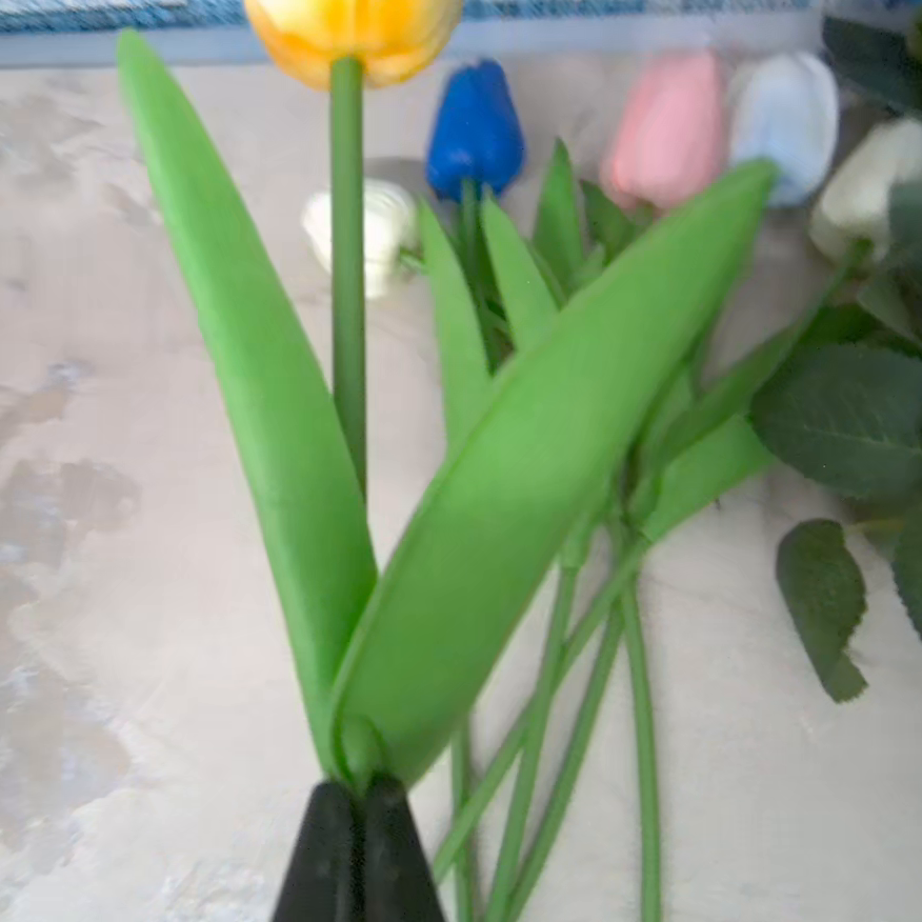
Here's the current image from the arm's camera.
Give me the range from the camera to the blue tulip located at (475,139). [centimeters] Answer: Estimated at 23 cm.
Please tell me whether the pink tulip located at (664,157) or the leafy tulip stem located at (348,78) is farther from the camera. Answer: The more distant is the pink tulip.
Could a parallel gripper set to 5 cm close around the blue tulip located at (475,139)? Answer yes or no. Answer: Yes
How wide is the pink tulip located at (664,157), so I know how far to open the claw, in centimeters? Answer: Maybe 3 cm.
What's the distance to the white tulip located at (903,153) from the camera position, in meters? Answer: Roughly 0.21 m.
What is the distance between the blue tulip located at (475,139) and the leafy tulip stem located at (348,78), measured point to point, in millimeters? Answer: Estimated: 148 mm.
